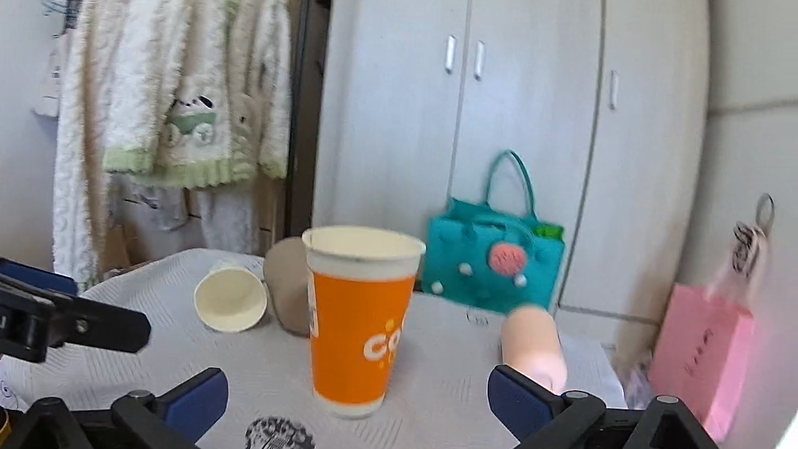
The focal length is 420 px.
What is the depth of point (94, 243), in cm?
88.4
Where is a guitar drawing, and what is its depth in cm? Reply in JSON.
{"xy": [269, 446], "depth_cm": 26.6}
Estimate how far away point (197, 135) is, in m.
0.75
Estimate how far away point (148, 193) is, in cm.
122.3
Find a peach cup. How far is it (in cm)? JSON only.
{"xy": [532, 342], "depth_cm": 34.1}
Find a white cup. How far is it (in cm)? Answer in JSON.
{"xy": [228, 297], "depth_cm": 39.9}
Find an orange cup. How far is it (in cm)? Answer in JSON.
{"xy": [360, 324], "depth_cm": 27.1}
